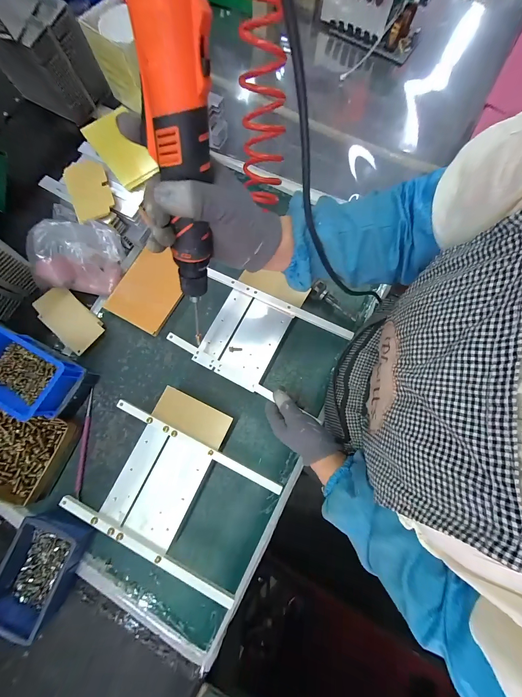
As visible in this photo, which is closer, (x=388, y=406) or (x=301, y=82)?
(x=301, y=82)

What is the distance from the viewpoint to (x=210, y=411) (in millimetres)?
425

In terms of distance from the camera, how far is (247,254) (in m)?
0.262

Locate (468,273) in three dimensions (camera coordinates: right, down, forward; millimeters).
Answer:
(158, -57, 199)

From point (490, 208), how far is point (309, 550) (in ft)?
3.937

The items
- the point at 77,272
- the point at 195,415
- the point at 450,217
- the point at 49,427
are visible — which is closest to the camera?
the point at 450,217

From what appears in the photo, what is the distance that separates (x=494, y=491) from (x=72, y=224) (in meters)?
0.639

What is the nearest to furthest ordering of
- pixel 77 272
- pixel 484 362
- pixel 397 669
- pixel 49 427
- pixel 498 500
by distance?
pixel 498 500 → pixel 484 362 → pixel 49 427 → pixel 77 272 → pixel 397 669

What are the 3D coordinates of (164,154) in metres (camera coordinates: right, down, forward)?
(-0.071, -0.143, 0.194)

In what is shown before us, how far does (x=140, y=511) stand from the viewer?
0.400m

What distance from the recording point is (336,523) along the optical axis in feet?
1.024

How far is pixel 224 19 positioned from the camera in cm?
73.5

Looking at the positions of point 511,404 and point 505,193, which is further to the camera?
point 505,193

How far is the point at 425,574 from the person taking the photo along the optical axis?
257 mm

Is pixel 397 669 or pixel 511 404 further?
pixel 397 669

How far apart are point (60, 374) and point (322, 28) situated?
104.5 cm

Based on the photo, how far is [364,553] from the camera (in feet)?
0.995

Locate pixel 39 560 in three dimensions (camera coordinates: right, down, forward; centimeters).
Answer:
(-36.6, 34.9, 43.2)

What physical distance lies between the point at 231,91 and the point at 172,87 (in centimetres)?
71.7

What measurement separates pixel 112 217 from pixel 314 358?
463mm

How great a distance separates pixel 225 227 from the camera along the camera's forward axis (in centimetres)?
22.9

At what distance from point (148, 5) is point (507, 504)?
0.338 metres

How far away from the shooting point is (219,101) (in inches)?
21.60
